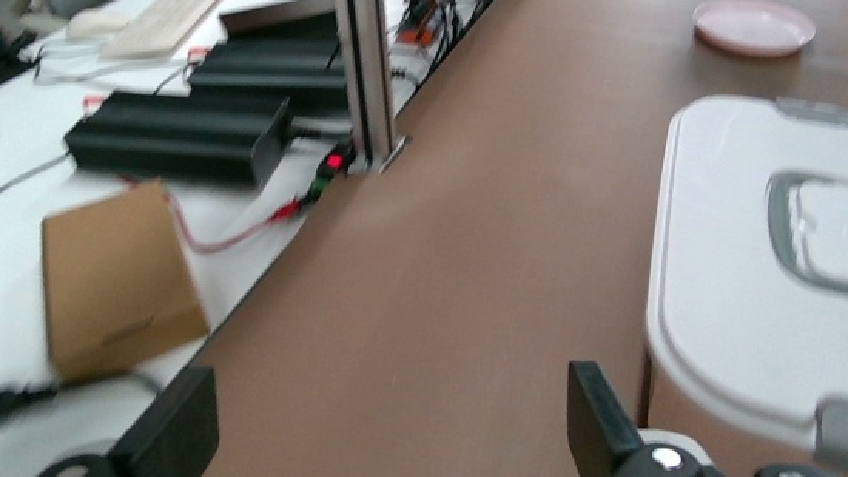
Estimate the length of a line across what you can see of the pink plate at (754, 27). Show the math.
Actual size ≈ 18.4 cm
Edge pixels: (692, 21), (813, 34)
Apparent size = √((813 − 692)² + (34 − 21)²) = 122 px
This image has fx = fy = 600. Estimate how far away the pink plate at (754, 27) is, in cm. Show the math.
Depth = focal length × actual size / apparent size = 600 × 18.4 / 122 = 90.5 cm
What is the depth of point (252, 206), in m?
0.679
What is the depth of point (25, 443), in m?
0.460
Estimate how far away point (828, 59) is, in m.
0.914
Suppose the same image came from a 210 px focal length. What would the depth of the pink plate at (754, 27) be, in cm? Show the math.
Depth = focal length × actual size / apparent size = 210 × 18.4 / 122 = 31.7 cm
